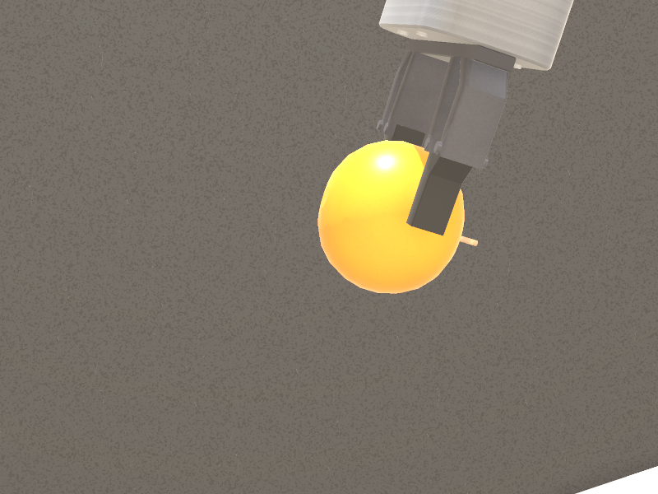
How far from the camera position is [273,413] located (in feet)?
9.317

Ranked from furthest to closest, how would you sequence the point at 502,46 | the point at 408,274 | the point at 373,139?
the point at 373,139, the point at 408,274, the point at 502,46

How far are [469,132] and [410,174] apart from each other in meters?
0.041

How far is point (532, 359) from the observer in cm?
287.8

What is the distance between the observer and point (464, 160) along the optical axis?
525 millimetres

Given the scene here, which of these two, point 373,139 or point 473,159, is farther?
point 373,139

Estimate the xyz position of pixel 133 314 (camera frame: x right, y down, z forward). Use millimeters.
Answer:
(-396, 138, 2780)

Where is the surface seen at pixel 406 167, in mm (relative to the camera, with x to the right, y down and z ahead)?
(32, -32, 556)

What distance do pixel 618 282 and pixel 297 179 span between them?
0.710 meters

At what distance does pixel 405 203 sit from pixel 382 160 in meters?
0.022

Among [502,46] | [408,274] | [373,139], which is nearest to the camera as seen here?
[502,46]

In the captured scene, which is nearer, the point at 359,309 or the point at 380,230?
the point at 380,230

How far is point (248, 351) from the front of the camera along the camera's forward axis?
2815mm

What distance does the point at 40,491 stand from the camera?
281.6 centimetres

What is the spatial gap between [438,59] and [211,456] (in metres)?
2.315

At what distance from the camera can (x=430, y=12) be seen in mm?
526

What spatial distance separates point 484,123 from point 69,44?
2266mm

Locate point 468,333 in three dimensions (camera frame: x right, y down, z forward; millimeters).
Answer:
(291, 179, 2855)

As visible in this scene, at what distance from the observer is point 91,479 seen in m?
2.822

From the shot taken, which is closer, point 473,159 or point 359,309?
point 473,159

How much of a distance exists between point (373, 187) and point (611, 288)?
7.848ft

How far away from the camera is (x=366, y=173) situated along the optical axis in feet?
1.827

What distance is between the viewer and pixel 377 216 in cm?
55.0
